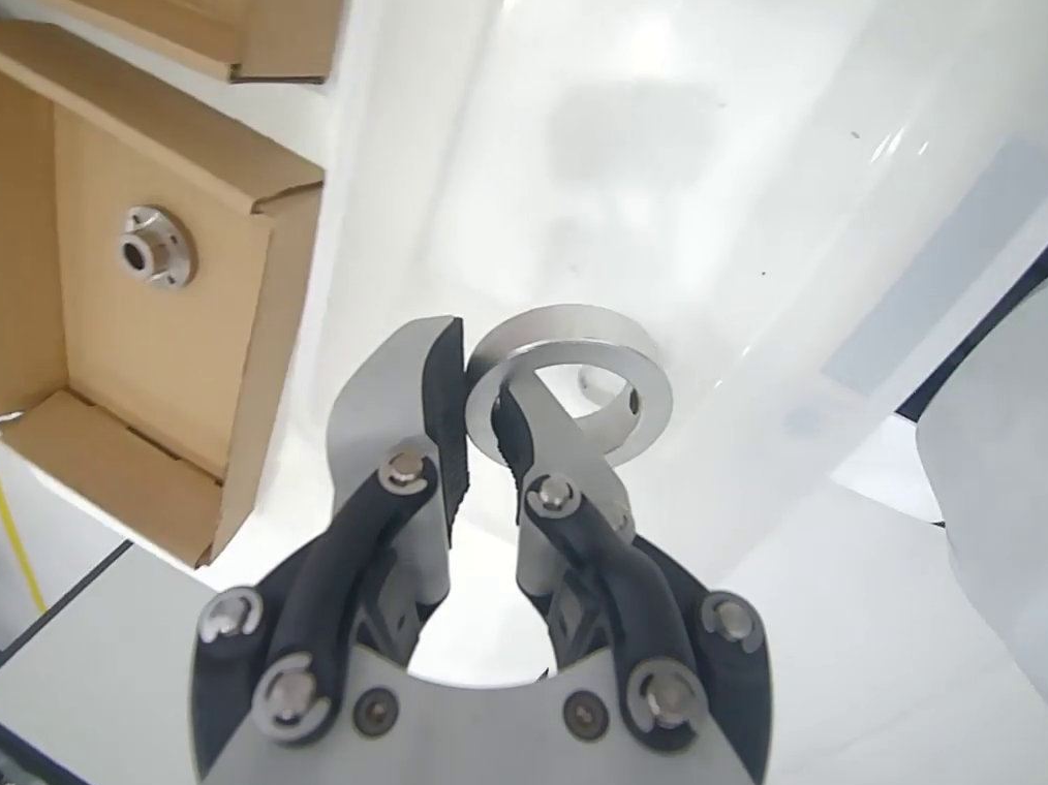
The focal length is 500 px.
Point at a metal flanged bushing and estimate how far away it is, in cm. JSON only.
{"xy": [156, 253], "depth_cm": 30.3}
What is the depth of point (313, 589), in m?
0.071
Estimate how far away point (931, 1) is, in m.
0.164
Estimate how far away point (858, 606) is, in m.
1.176
